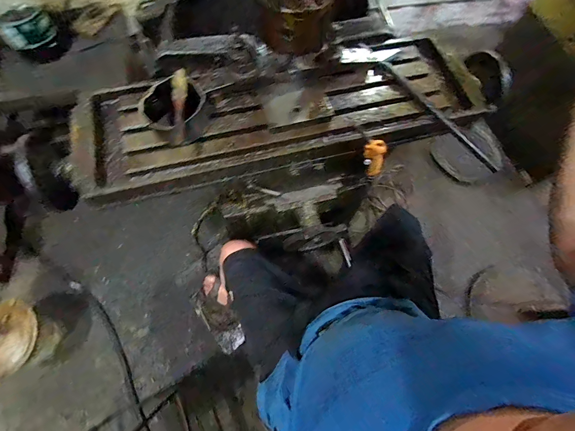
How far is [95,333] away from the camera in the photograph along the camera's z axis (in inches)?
47.36

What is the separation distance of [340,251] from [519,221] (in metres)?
1.287

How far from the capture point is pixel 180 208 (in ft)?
4.796

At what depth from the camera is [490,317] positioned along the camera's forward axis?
4.204 feet

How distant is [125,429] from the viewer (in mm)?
1072

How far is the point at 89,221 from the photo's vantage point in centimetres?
128.2

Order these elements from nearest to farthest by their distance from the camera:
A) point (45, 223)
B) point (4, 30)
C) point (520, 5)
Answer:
point (4, 30)
point (45, 223)
point (520, 5)

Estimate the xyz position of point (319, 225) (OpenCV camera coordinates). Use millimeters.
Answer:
(78, 24, 701)

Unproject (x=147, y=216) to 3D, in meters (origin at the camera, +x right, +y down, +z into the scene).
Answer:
(-0.679, 0.004, 1.403)

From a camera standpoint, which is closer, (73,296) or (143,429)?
(143,429)

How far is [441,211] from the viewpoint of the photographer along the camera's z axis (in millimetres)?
1526

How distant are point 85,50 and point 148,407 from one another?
1473 mm

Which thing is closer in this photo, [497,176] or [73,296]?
[73,296]

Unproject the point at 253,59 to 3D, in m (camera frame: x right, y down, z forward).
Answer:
(-0.062, -0.284, 0.527)

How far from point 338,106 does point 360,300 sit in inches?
15.76

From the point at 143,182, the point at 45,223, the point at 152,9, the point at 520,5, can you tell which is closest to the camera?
the point at 143,182

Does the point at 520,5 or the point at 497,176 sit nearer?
the point at 497,176

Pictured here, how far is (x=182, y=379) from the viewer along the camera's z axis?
1.160m

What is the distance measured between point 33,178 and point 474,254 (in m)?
1.742

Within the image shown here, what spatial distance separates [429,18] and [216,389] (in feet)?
7.956

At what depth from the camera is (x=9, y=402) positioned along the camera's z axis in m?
1.058

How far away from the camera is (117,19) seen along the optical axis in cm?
122.4

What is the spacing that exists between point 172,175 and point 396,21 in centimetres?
220.8
